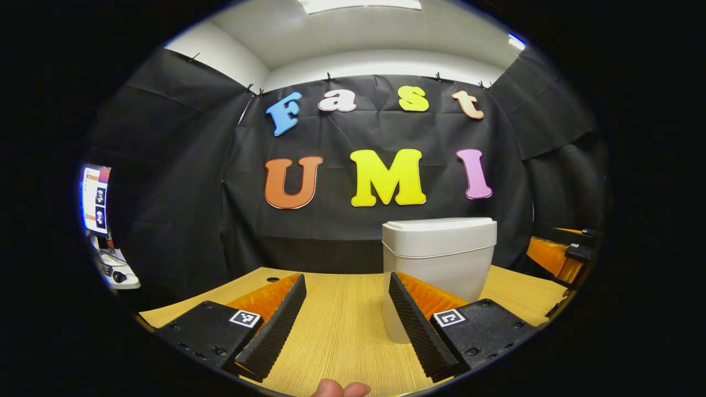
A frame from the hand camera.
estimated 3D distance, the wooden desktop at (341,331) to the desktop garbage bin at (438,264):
27 centimeters
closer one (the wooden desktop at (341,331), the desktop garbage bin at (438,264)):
The desktop garbage bin
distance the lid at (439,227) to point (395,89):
102 centimeters
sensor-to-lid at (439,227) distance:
20 centimeters
